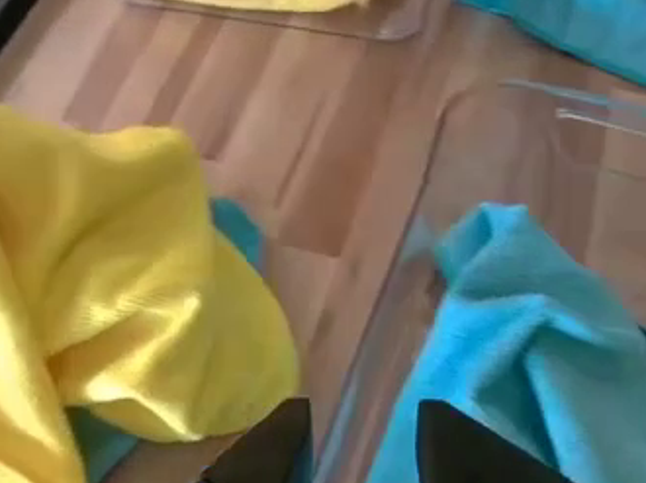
With respect to the gripper tips, the lateral displacement of the teal towel located at column 543, row 388 is 3.3 inches right.
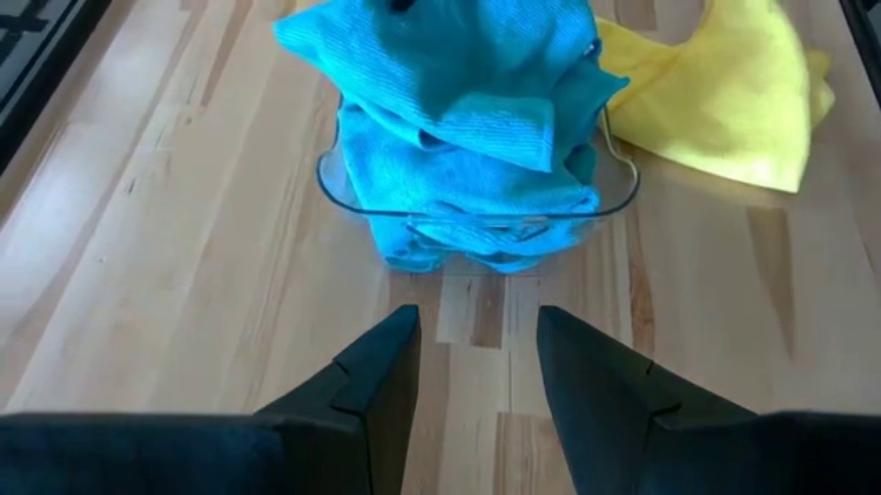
With respect to the gripper tips, the lateral displacement of the teal basket located at column 621, row 193 is 5.1 inches right.
